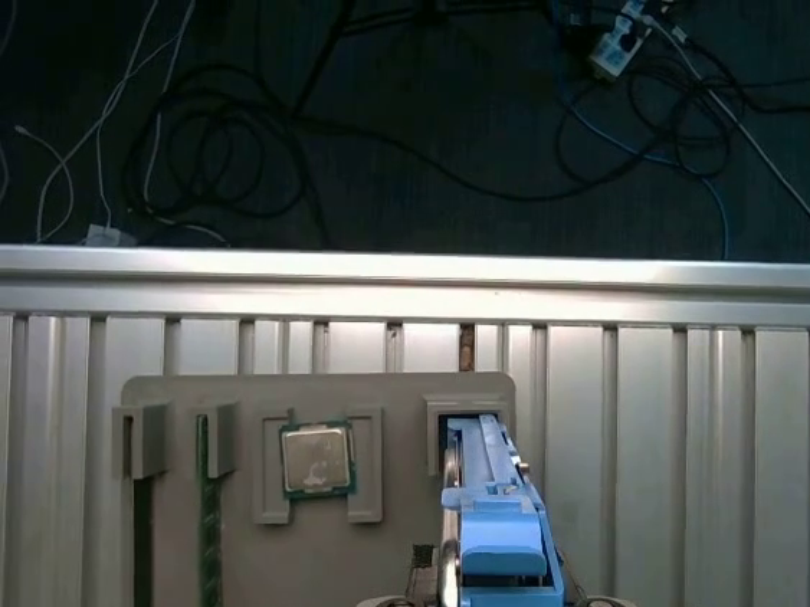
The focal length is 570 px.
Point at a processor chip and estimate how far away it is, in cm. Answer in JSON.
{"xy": [318, 463], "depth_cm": 28.7}
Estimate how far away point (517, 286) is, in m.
0.316
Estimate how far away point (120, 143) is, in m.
1.128
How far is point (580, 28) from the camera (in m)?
1.171
